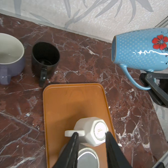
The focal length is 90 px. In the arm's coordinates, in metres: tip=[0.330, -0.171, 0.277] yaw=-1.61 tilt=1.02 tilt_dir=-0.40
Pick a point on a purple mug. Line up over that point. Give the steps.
Purple mug: pixel (2, 58)
Spot straight below the gripper: (50, 135)
Offset right in the picture ≈ -0.181 m
Offset up in the picture ≈ 0.209 m
Picture right, in the arm's axes = (cos(yaw), sin(yaw)) = (cos(-1.61), sin(-1.61)) = (-0.039, -0.999)
Picture up, in the arm's axes = (-sin(yaw), cos(yaw)) = (0.999, -0.039)
Move = offset right · picture right + offset up · picture up = -0.181 · (-0.039, -0.999) + 0.209 · (0.999, -0.039) = (0.216, 0.173) m
Target = tip + move = (0.330, -0.171) + (0.216, 0.173) = (0.546, 0.002) m
Distance to move = √(0.216² + 0.173²) = 0.277 m
Lined up before the move (within 0.02 m)? 0.277 ≥ 0.02, so no
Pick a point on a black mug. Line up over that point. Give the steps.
Black mug: pixel (45, 58)
Spot straight below the gripper: (50, 135)
Offset right in the picture ≈ -0.061 m
Offset up in the picture ≈ 0.238 m
Picture right, in the arm's axes = (cos(yaw), sin(yaw)) = (cos(-1.61), sin(-1.61)) = (-0.039, -0.999)
Picture up, in the arm's axes = (-sin(yaw), cos(yaw)) = (0.999, -0.039)
Move = offset right · picture right + offset up · picture up = -0.061 · (-0.039, -0.999) + 0.238 · (0.999, -0.039) = (0.240, 0.052) m
Target = tip + move = (0.330, -0.171) + (0.240, 0.052) = (0.570, -0.119) m
Distance to move = √(0.240² + 0.052²) = 0.246 m
Lined up before the move (within 0.02 m)? 0.246 ≥ 0.02, so no
